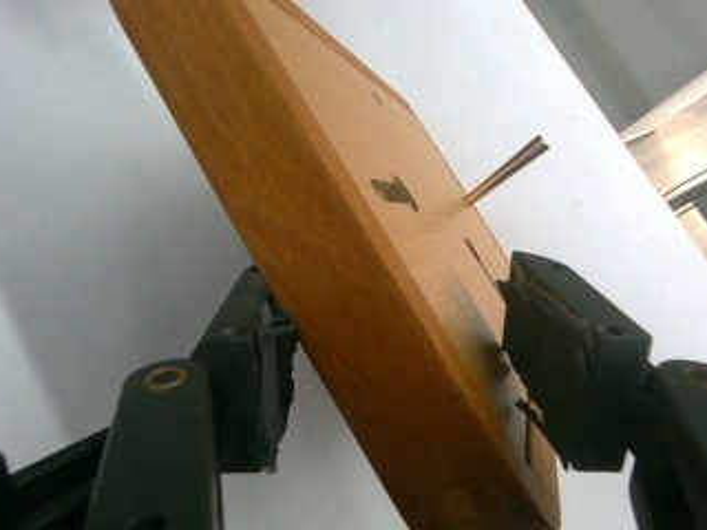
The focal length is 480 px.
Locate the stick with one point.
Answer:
[504,171]

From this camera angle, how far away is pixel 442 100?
0.293m

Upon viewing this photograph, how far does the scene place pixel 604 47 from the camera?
5.141 ft

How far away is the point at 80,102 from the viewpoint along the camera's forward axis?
0.174 m

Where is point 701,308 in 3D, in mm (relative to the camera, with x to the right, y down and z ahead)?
(252, 31, 341)

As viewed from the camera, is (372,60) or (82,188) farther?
(372,60)

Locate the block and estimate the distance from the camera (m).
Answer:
[359, 288], 0.074 m

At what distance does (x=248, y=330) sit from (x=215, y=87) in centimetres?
3.9

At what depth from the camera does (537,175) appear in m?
0.310

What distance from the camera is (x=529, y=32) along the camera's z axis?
1.342ft

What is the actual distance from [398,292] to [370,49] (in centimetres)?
24.3

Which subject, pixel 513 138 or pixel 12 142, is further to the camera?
pixel 513 138

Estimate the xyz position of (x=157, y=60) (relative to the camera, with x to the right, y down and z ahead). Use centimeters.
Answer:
(-3.2, -3.3, 7.8)

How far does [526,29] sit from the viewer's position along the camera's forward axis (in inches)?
16.02

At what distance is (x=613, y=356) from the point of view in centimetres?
7.0

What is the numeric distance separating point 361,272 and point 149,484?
0.128 ft

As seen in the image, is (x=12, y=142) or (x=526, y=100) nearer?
(x=12, y=142)

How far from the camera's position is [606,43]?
1.560 m

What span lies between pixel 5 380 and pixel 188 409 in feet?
0.327
